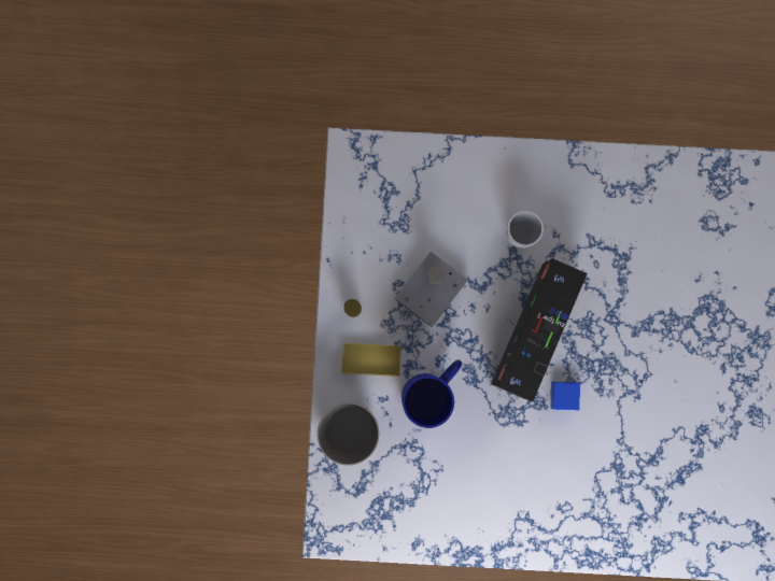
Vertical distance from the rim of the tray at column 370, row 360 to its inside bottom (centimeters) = 0.8 centimetres
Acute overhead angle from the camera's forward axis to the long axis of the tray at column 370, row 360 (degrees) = 86°
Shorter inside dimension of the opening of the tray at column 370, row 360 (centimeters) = 4.0 centimetres
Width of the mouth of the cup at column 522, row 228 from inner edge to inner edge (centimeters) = 4.5 centimetres
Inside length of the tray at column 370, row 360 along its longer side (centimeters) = 7.9 centimetres
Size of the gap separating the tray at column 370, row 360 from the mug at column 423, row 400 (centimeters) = 1.3 centimetres
